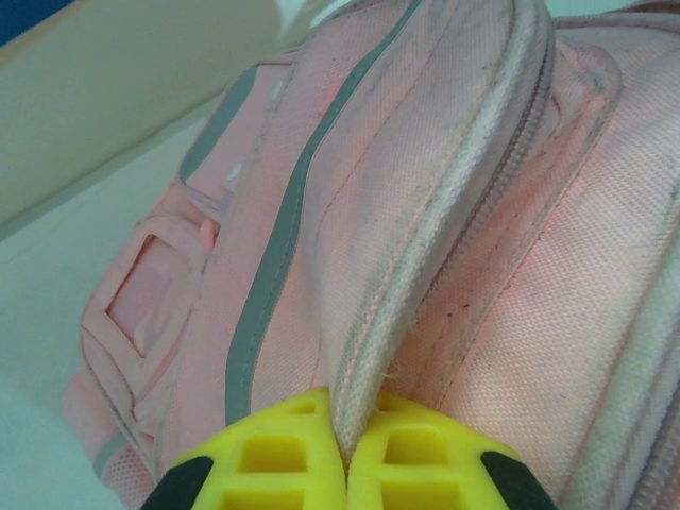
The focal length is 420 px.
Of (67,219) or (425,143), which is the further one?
(67,219)

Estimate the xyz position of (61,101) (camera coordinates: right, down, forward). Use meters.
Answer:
(-0.269, -0.147, 0.397)

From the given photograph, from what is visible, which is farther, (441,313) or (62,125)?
(62,125)

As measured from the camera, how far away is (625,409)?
0.222 feet

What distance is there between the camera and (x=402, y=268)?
72 mm

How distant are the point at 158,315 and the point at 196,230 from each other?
0.213 ft

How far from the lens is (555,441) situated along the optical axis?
71 mm

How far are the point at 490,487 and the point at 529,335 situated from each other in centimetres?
3.2

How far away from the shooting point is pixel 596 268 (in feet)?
0.249

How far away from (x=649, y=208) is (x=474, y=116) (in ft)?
0.116

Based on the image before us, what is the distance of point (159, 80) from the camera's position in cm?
42.3

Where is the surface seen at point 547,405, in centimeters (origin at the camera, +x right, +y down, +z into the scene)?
(3.6, 2.7, 7.3)

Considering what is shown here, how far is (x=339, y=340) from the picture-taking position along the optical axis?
0.257 ft

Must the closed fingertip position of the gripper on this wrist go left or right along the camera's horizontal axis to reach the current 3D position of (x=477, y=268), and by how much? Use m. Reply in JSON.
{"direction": "right", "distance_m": 0.025}

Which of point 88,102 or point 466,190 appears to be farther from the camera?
point 88,102

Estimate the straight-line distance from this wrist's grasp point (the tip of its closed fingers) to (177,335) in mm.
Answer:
213

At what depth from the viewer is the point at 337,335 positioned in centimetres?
8.0

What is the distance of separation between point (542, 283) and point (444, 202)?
2.6cm

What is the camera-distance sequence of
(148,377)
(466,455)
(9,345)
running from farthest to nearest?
(9,345) → (148,377) → (466,455)

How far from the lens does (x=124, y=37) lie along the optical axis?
0.378 metres

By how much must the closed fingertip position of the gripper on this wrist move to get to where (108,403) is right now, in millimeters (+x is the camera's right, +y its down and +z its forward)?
(-158, 66, 186)

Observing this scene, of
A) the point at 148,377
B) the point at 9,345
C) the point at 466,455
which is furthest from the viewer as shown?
the point at 9,345

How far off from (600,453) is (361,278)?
0.049 metres

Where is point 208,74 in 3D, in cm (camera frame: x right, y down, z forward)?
(-14.0, -19.1, 44.1)

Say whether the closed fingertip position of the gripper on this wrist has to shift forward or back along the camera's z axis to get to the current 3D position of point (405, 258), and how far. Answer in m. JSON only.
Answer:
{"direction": "back", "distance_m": 0.021}

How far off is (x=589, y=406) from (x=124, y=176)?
46.5 cm

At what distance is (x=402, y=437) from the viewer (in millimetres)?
71
